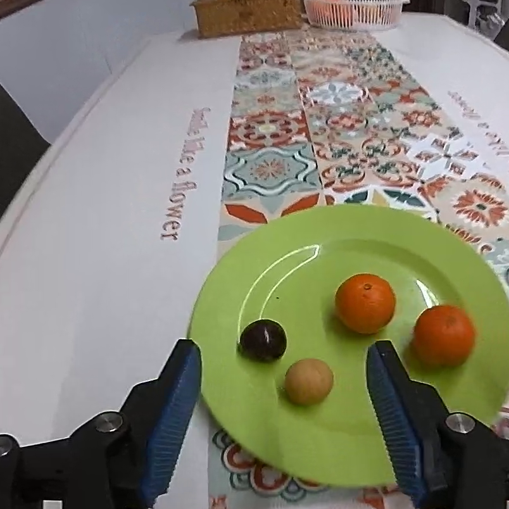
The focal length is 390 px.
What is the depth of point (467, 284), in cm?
25.9
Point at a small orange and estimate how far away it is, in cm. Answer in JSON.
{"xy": [363, 301], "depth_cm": 23.6}
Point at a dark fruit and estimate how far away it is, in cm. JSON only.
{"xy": [261, 340], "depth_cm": 23.2}
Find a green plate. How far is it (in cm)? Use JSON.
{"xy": [282, 272], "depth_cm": 29.1}
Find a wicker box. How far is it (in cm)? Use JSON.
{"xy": [257, 9], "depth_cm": 78.5}
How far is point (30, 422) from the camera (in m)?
0.220
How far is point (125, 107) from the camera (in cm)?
57.9
